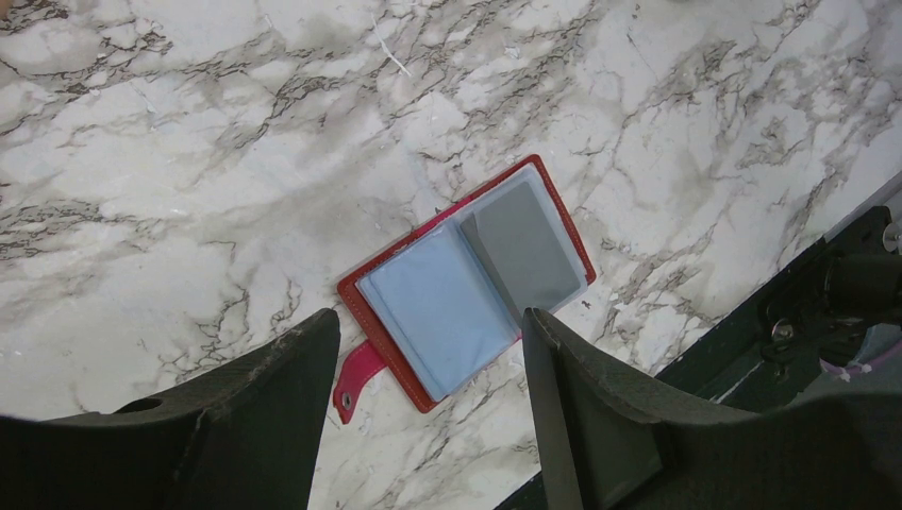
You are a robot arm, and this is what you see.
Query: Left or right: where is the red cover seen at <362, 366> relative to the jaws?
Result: Pretty sure it's left.
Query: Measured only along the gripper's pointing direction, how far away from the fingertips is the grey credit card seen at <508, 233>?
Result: The grey credit card seen at <508, 233> is 122mm ahead.
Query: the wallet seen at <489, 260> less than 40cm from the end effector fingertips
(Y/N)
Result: Y.
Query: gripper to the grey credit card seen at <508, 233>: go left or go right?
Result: The grey credit card seen at <508, 233>? right.
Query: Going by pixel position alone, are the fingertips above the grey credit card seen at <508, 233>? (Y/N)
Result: N.
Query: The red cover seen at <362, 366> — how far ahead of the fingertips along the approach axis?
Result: Looks like 50mm.
